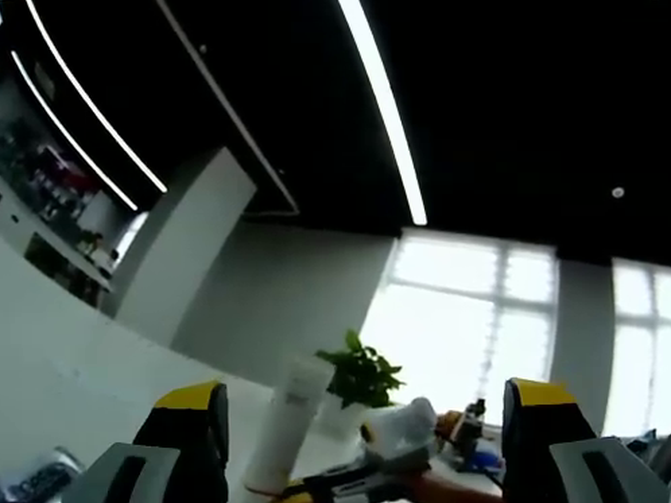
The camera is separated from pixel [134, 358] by fifty-two centimetres.
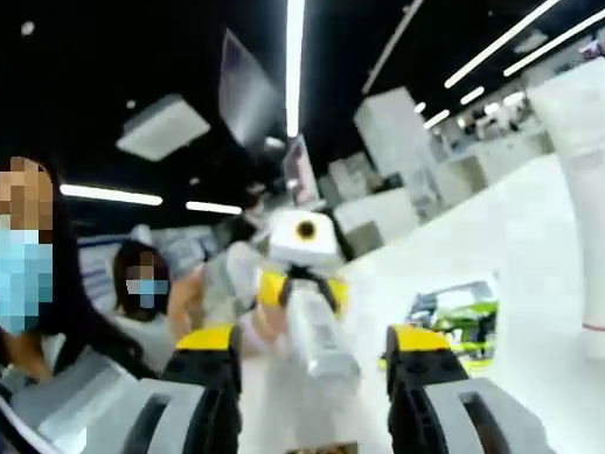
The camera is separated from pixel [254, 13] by one hundred seventy-five centimetres.
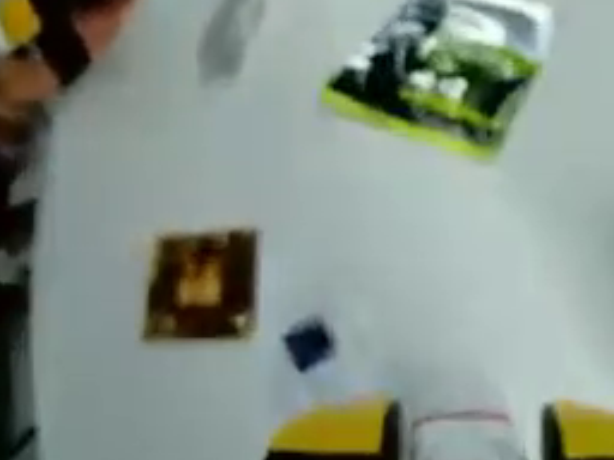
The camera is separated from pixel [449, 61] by thirty-two centimetres.
